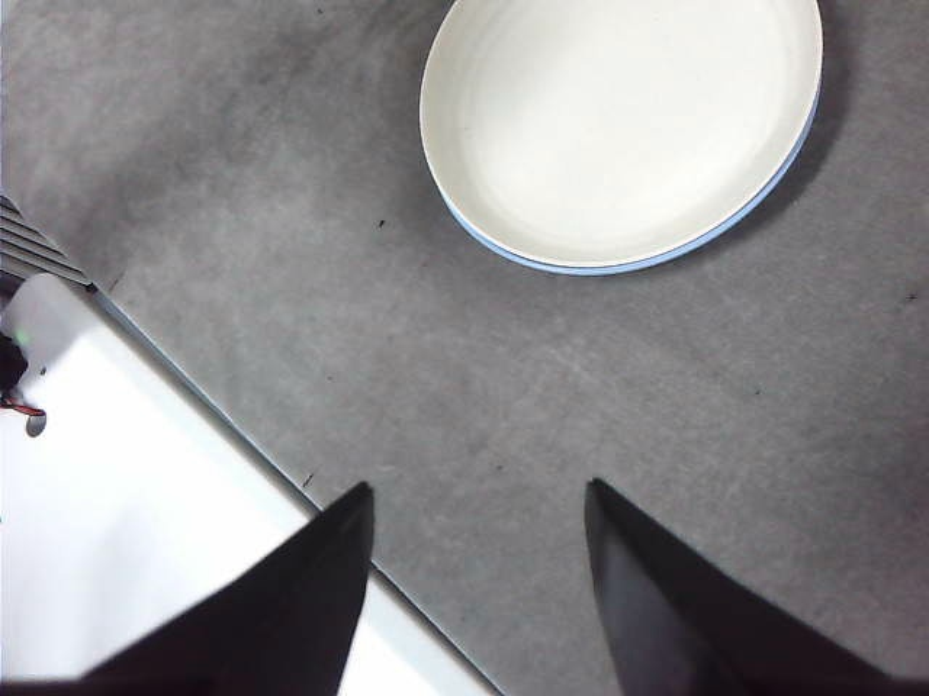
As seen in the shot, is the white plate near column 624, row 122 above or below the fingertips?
above
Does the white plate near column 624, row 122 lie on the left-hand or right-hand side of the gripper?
right
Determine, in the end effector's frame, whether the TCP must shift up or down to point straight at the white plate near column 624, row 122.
up
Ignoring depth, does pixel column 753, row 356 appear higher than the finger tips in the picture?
yes
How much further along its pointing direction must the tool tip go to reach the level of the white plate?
26.5cm
